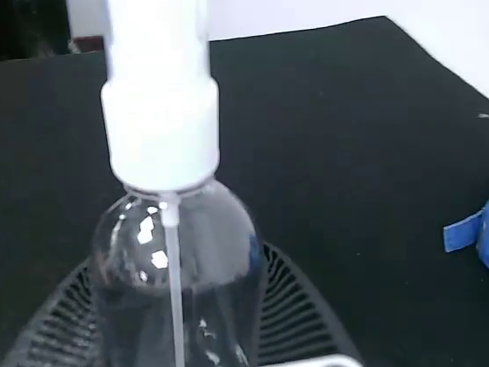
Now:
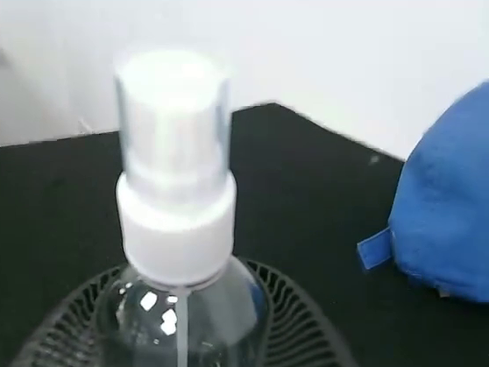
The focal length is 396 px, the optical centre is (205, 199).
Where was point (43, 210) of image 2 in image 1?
hidden
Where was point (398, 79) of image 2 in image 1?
out of view
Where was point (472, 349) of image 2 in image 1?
out of view
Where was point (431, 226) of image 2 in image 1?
out of view
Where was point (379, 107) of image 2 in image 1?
out of view
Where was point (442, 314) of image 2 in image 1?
out of view
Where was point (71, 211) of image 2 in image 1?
hidden
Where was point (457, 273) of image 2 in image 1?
out of view
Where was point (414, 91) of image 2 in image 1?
out of view
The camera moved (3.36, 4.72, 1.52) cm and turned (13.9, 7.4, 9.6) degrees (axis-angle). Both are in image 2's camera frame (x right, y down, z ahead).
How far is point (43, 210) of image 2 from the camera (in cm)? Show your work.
In image 1: hidden, so can't triangulate
Depth ~ 28.1 cm
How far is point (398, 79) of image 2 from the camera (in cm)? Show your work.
In image 1: out of view, so can't triangulate
Depth ~ 44.3 cm
